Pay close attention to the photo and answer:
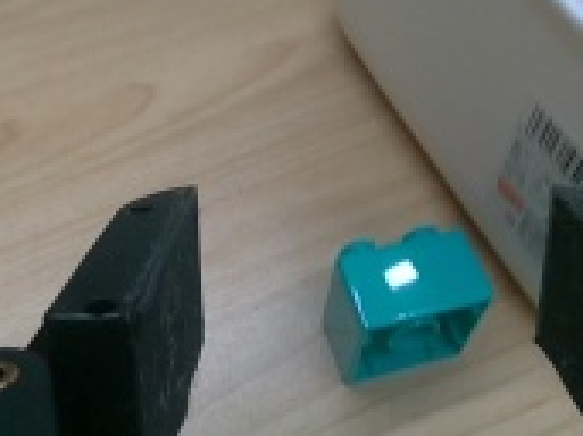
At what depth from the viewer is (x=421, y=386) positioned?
18.4 cm

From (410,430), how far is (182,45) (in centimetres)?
14.1

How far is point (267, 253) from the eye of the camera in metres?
0.202

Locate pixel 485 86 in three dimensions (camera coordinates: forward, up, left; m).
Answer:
(0.167, 0.030, -0.044)

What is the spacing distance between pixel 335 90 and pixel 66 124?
0.084 metres

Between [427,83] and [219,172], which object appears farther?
[219,172]

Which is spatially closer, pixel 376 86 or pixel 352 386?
pixel 352 386

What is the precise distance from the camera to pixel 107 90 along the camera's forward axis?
230 millimetres

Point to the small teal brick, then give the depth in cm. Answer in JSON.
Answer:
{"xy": [407, 308], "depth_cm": 16.0}

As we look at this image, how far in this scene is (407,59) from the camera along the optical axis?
0.199 m

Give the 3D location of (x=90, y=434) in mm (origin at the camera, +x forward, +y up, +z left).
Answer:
(74, -21, 20)

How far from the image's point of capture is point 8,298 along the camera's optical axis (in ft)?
0.620

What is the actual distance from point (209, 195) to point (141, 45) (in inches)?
2.52

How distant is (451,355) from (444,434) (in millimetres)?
19

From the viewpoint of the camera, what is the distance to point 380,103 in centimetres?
23.5

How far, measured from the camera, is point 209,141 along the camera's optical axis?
22.1 cm

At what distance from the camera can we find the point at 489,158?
0.176 metres

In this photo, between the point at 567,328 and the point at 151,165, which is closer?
the point at 567,328
